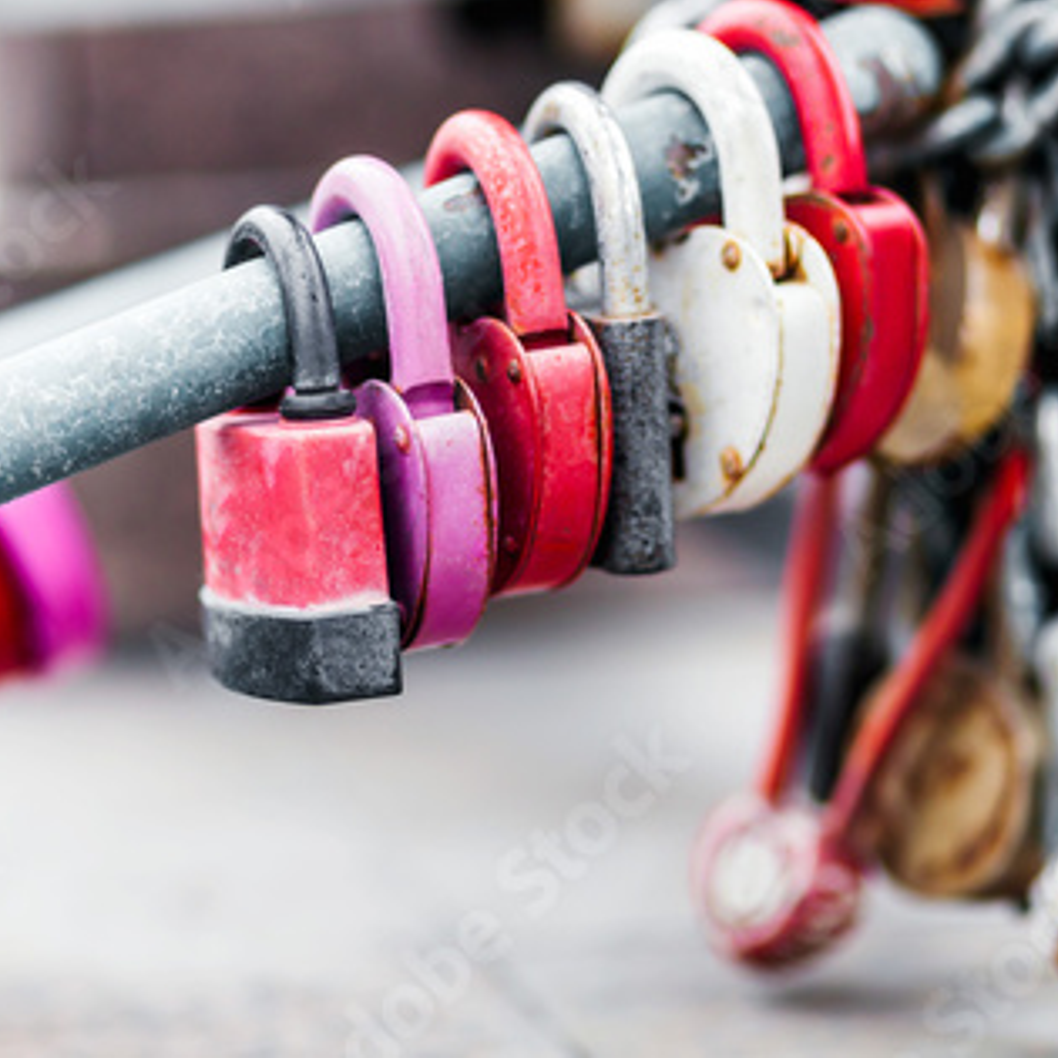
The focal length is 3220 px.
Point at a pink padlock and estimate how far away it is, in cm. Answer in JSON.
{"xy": [421, 418], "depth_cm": 65.3}
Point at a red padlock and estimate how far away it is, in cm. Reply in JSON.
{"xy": [787, 838], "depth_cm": 91.2}
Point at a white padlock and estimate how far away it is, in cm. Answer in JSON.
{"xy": [740, 290], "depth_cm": 68.9}
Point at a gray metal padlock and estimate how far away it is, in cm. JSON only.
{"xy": [623, 337], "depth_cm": 67.2}
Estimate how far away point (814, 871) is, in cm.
90.3
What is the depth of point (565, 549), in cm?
66.4
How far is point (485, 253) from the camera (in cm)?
67.5
